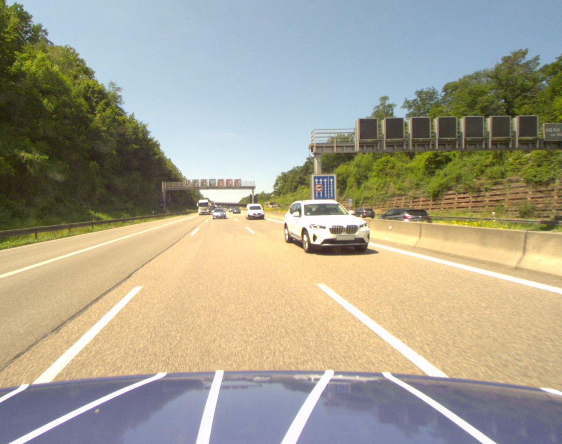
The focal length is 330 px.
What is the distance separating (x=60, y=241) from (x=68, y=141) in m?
30.2

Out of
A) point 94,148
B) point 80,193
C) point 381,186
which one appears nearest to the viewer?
point 80,193

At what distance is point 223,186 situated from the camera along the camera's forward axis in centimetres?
7007

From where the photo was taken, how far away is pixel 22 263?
933 centimetres

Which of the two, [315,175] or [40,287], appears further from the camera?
[315,175]

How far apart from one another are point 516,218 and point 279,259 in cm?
3469

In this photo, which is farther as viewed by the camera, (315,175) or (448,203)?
(448,203)

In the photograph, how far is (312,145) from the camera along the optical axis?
24.4 m

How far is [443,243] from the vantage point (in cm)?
1028

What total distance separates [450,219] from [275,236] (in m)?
8.78

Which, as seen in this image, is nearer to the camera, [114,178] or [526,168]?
[526,168]

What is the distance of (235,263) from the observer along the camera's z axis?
9375mm

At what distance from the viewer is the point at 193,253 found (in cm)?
1142

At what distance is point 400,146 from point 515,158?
19831 millimetres

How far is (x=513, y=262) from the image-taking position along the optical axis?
8.10 m

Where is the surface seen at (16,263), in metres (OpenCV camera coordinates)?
(-8.70, 1.40, 9.26)

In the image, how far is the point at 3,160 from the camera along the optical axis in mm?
22009

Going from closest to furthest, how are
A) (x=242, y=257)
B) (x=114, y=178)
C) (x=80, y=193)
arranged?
1. (x=242, y=257)
2. (x=80, y=193)
3. (x=114, y=178)

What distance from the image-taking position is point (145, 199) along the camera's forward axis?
211 ft

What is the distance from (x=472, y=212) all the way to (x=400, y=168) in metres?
23.4

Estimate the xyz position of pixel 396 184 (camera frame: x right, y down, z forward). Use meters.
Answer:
(18.70, -6.61, 60.57)

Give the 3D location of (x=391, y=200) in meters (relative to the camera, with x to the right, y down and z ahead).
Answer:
(17.92, -3.73, 60.81)

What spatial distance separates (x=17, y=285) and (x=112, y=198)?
4098 cm
